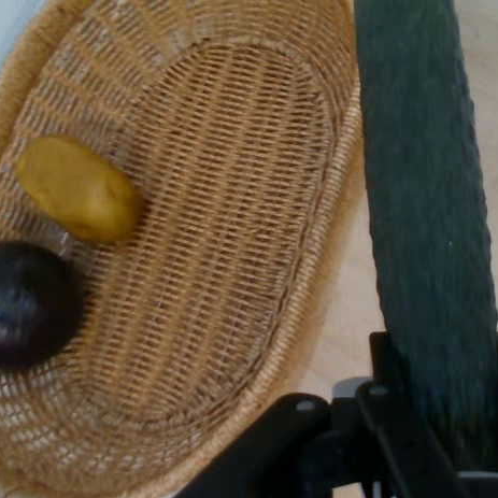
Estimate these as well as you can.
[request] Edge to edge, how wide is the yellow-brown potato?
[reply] Measured across, the yellow-brown potato comes to 4.9 centimeters.
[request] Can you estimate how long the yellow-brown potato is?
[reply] Tip to tip, the yellow-brown potato measures about 8.8 centimeters.
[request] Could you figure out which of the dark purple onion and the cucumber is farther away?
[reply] Of the dark purple onion and the cucumber, the more distant from the viewpoint is the dark purple onion.
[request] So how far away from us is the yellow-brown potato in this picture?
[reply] Seen from the camera, the yellow-brown potato lies at a depth of 40.2 centimeters.
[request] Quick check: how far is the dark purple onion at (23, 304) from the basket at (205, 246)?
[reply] Measured point to point, the dark purple onion and the basket are 11.2 centimeters apart.
